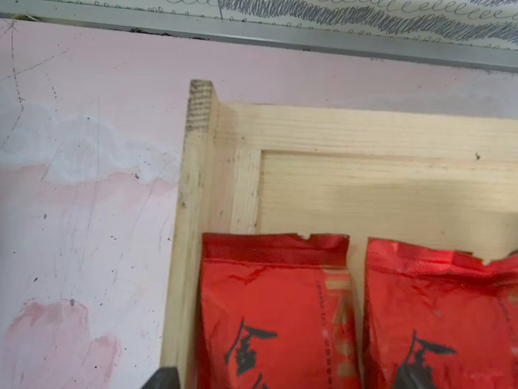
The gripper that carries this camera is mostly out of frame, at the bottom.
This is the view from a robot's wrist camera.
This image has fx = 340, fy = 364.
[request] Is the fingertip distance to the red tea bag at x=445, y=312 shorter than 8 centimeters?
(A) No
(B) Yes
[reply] B
